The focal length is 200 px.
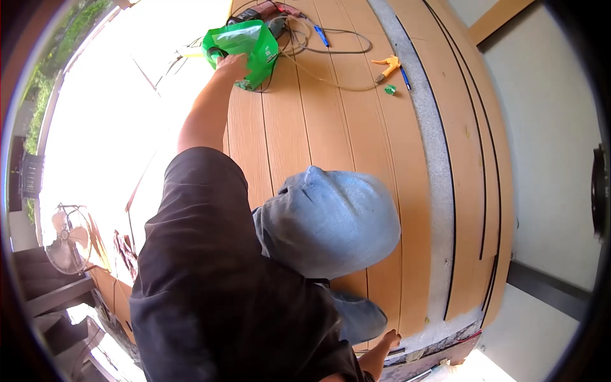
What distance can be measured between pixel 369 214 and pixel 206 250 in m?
0.173

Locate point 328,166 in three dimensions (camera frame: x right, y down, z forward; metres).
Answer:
(0.072, -0.095, 0.700)

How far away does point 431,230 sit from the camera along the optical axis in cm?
71.3

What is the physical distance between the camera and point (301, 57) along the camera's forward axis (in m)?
0.685

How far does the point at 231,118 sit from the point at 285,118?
8.77 inches

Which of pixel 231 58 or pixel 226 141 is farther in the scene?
pixel 226 141

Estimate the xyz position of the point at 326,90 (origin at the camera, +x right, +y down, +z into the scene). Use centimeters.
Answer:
(7.2, -40.0, 69.2)

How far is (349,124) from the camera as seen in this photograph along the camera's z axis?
0.693 metres

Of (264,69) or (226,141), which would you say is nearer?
(264,69)

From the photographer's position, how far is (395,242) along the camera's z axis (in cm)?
23.2

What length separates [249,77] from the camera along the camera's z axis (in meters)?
0.605

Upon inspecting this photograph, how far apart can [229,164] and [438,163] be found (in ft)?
2.681

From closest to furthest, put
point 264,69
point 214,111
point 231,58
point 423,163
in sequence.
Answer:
point 214,111 < point 231,58 < point 264,69 < point 423,163

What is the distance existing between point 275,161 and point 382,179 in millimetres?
400

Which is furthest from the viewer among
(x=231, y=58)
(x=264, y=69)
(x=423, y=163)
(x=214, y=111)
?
(x=423, y=163)

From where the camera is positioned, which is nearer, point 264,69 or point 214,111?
point 214,111

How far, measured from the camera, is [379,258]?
0.748ft

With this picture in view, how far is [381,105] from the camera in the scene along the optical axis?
686mm

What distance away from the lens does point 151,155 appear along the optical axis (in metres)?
0.722

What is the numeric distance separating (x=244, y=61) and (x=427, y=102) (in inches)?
30.09

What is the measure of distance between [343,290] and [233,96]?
35.75 inches

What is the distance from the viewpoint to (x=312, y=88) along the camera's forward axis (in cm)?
69.5

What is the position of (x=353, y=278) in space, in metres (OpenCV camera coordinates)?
(0.181, 0.336, 0.714)
